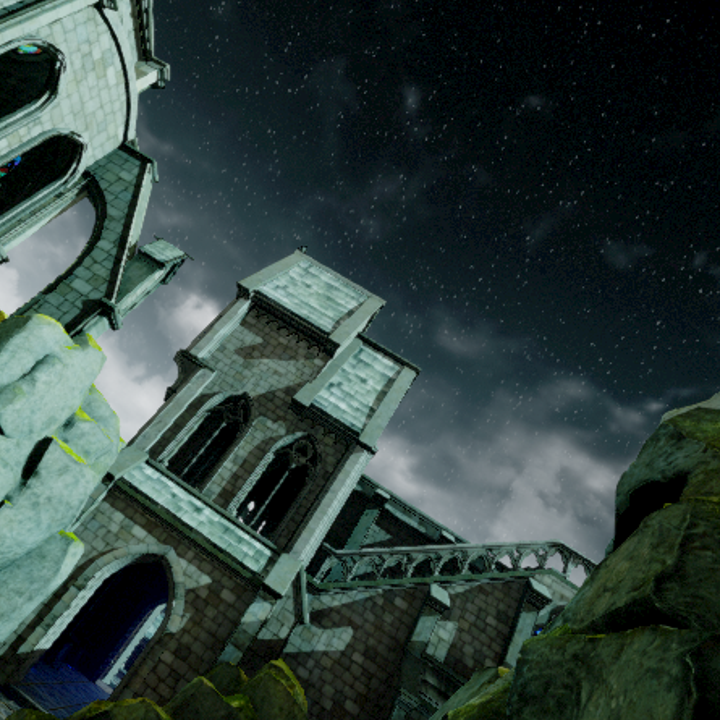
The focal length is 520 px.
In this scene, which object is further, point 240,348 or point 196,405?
point 240,348

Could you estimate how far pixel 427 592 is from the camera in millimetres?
19171

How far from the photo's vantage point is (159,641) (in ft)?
49.7

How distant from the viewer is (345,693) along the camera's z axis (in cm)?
1697

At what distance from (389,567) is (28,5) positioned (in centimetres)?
2242

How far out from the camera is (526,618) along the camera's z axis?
19.2 m

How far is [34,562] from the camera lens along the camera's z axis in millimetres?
13028

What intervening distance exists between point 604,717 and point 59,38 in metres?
19.2

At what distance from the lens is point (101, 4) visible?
14.4 m

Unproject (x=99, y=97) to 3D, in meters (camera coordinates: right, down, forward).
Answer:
(-8.96, -8.93, 16.97)

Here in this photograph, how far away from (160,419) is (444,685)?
1345cm

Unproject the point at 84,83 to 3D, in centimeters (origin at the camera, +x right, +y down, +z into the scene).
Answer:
(-902, -899, 1613)

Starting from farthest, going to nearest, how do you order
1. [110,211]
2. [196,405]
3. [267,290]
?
1. [267,290]
2. [196,405]
3. [110,211]

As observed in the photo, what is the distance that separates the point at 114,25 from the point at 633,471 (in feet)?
61.7

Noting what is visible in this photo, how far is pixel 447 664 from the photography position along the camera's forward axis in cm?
1819

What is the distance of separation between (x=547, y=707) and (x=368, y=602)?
1554 centimetres

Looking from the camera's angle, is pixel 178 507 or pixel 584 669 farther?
pixel 178 507

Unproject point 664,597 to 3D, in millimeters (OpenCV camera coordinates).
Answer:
(2247, 1785, 4090)

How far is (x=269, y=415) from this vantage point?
67.9 ft

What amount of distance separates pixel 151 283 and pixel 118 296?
4.85 feet

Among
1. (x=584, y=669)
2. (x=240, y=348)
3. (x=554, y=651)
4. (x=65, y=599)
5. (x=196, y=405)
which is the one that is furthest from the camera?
(x=240, y=348)

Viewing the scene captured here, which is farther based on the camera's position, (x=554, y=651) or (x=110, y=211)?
(x=110, y=211)

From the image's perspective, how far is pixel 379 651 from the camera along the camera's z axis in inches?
704
